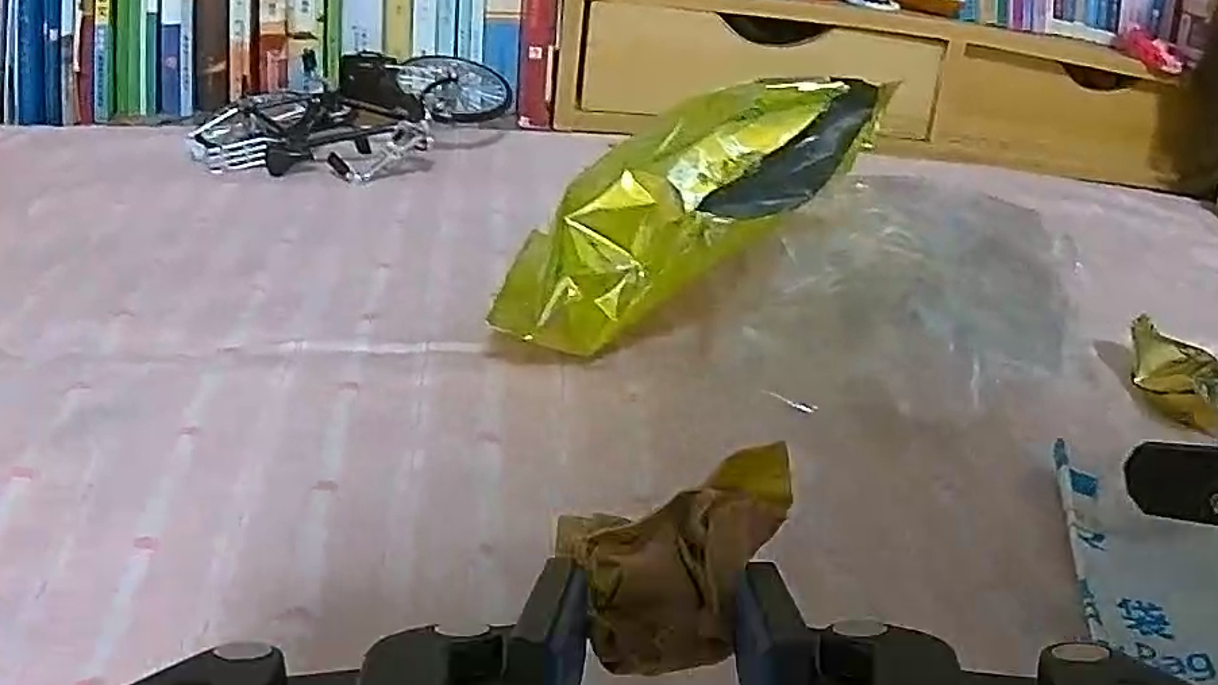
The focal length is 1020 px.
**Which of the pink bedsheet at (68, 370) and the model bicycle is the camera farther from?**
The model bicycle

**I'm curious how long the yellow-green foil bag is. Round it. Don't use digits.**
Fourteen centimetres

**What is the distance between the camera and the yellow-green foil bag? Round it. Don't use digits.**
Thirty centimetres

